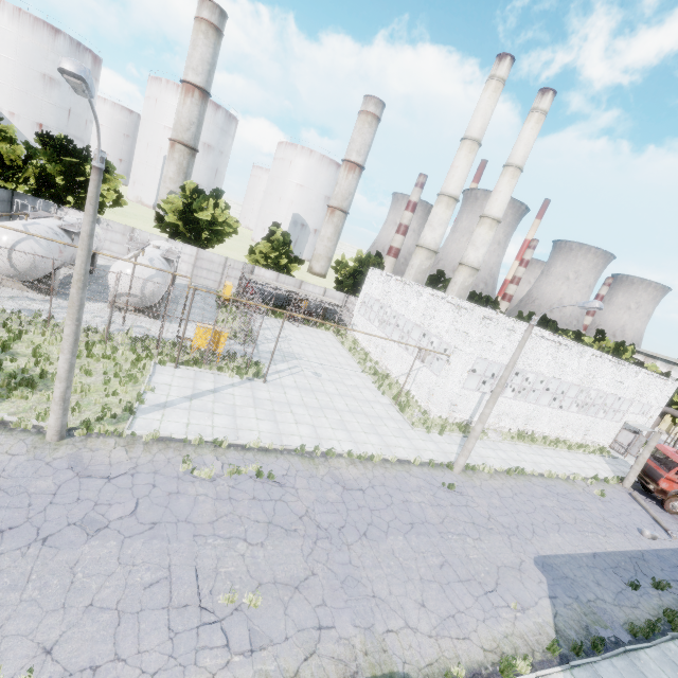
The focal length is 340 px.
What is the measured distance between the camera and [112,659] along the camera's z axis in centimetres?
662

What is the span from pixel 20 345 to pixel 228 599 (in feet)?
48.2

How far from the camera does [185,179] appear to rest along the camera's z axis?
235 feet

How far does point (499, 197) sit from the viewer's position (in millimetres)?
41156

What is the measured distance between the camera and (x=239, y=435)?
1447cm

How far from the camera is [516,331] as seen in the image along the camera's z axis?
23344 millimetres

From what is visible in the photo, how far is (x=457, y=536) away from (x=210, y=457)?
1008 cm

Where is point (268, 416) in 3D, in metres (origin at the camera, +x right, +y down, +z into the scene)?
(-3.48, 3.85, 16.75)

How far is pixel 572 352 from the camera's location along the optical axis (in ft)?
85.3

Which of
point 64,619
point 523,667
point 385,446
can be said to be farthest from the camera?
point 385,446

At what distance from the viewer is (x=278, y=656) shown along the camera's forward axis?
25.0 feet

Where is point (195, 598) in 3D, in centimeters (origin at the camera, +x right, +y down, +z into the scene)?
(-343, 618, 809)

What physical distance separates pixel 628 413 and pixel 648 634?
84.7ft

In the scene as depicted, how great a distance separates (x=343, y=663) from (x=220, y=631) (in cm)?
296

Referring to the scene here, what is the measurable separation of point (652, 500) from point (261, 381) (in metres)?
28.4

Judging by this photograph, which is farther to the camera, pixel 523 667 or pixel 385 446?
pixel 385 446

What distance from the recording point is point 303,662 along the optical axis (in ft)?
25.2

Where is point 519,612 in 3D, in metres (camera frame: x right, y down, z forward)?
(5.87, 8.90, 11.02)

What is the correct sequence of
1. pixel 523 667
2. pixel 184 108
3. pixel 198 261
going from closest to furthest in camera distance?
pixel 523 667 → pixel 198 261 → pixel 184 108

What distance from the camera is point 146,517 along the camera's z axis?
961 cm

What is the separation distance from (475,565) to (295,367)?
51.0ft

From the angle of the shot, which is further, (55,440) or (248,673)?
(55,440)

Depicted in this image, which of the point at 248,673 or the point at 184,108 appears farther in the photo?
the point at 184,108
